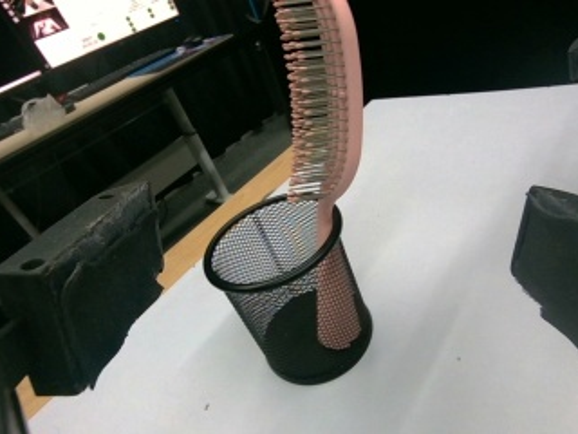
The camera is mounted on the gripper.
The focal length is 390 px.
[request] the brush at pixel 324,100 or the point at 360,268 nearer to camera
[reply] the brush at pixel 324,100
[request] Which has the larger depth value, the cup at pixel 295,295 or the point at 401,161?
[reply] the point at 401,161
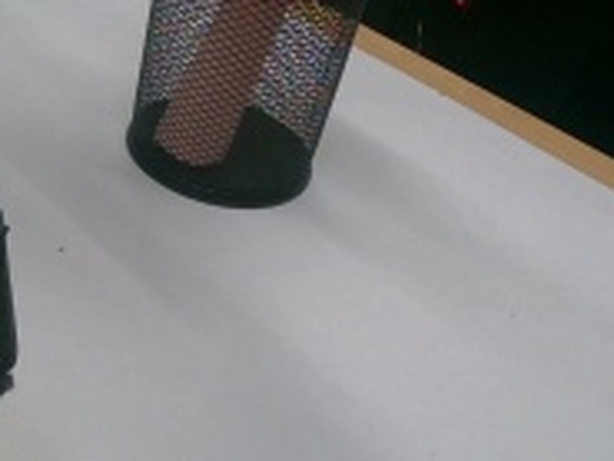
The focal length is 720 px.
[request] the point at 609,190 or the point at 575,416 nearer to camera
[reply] the point at 575,416
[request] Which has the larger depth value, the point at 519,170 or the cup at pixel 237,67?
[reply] the point at 519,170
